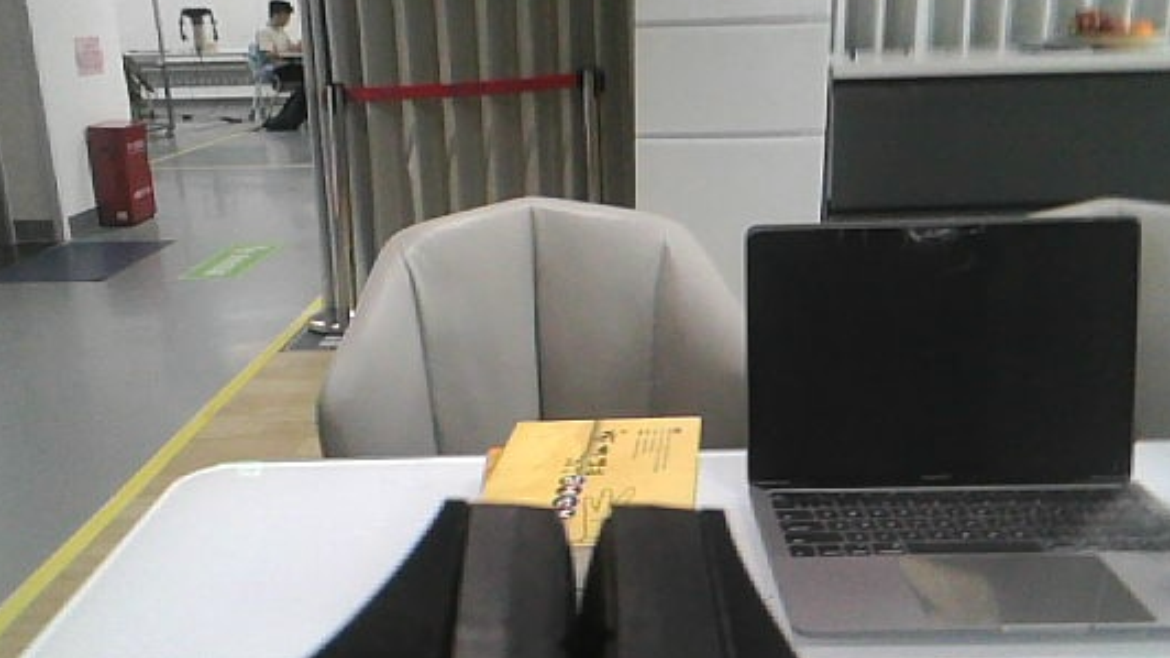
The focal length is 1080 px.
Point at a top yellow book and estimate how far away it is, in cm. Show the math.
Position in the image: (575, 469)
Edge pixels: (484, 485), (695, 478)
Size in pixels = √((695 − 484)² + (485 − 478)²) = 211 px
True size ≈ 14.7 cm
Distance from the camera = focal length × true size ÷ size in pixels = 1080 × 14.7 ÷ 211 = 75.2 cm
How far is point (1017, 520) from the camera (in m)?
0.791
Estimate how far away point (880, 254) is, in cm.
83.5
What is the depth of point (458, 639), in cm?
9.1
